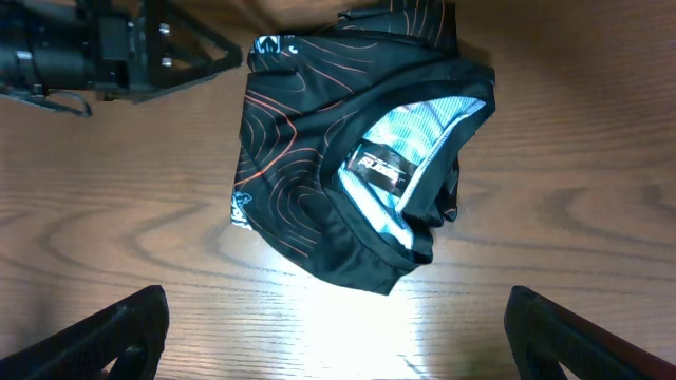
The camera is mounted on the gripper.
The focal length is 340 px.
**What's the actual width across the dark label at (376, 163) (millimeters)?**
33 millimeters

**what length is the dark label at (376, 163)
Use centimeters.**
5.3 centimeters

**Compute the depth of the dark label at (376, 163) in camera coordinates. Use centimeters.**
28.1 centimeters

